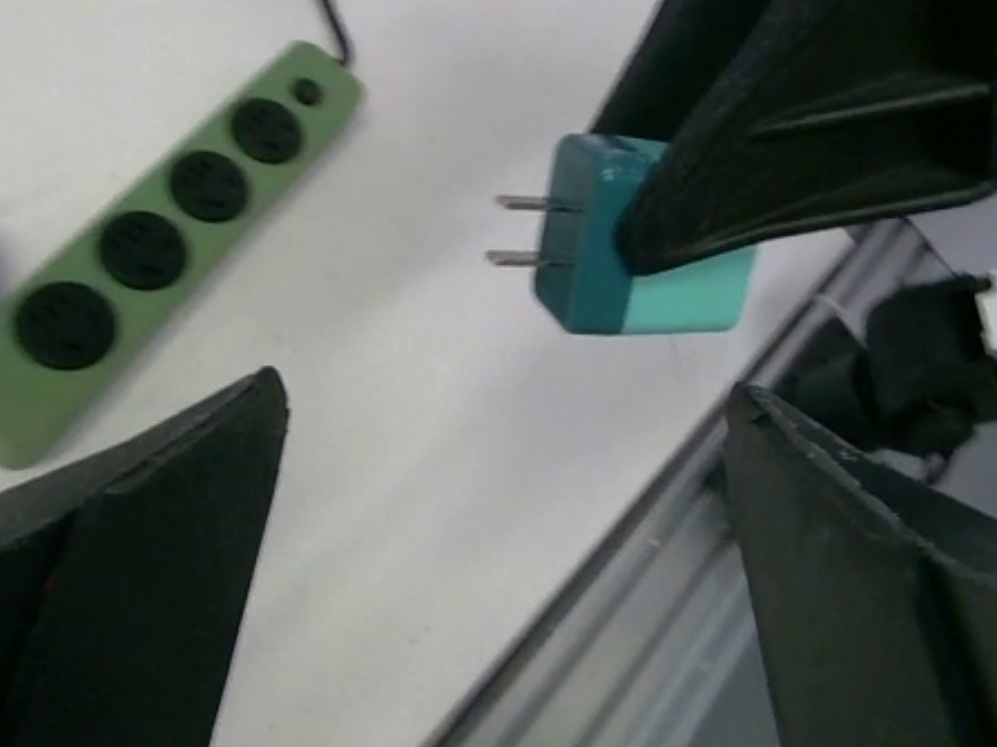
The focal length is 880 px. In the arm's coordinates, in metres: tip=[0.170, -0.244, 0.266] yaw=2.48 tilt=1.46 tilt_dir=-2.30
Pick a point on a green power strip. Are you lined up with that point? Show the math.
Green power strip: pixel (143, 284)
Where the gripper would land if lowered vertically: (165, 637)
Error right in the image ≈ -0.045 m
Error up in the image ≈ 0.126 m
Image right, in the arm's axes = (cos(yaw), sin(yaw)) = (cos(2.48), sin(2.48)) = (-0.789, 0.614)
Image up, in the arm's axes = (-sin(yaw), cos(yaw)) = (-0.614, -0.789)
Move = error right × image right + error up × image up = -0.045 × (-0.789, 0.614) + 0.126 × (-0.614, -0.789) = (-0.042, -0.127) m
Target = tip + move = (0.170, -0.244) + (-0.042, -0.127) = (0.128, -0.371) m
Length of the move = √((-0.042)² + (-0.127)²) = 0.134 m
Lined up (within 0.02 m)? 0.134 ≥ 0.02, so no
